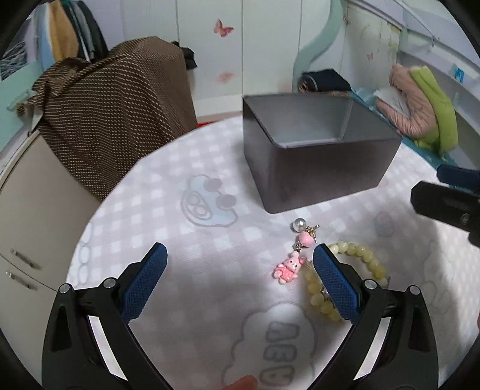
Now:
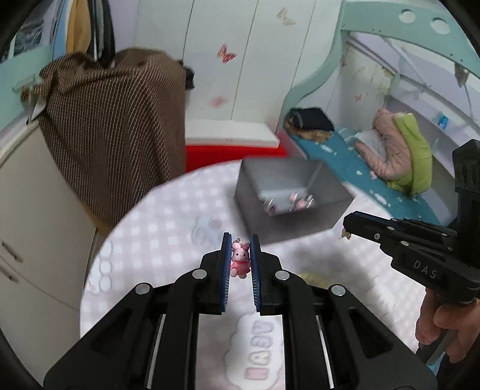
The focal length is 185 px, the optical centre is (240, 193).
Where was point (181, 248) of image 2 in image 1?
[167, 219]
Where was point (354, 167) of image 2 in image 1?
hidden
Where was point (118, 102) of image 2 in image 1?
[111, 89]
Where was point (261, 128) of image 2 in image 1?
hidden
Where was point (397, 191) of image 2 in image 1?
[425, 149]
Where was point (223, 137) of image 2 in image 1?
[236, 110]
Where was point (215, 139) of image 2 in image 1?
[228, 114]
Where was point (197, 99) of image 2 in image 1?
[203, 78]
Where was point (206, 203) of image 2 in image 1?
[202, 162]
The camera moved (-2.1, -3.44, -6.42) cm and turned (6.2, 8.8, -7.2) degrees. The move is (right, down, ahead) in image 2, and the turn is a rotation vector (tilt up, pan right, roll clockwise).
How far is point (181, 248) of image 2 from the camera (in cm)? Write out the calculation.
In image 1: (167, 219)
Lens distortion: small
With the camera's turn undone = (167, 219) rotated by (-6.2, -8.8, 7.2) degrees = (126, 230)
Parallax in x = 126 − 181 = -55 px
Pixels from centre = 126 − 240 = -114 px
Depth = (focal length × move right − pixels from centre × move ahead) / parallax = (185 × (-2.1) − (-114) × (-6.42)) / (-55) = (-388.5 − 731.88) / (-55) = -1120.38 / (-55) = 20.4 cm
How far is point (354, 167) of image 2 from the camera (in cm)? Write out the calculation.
In image 1: hidden, so can't triangulate
Depth ≈ 104.6 cm
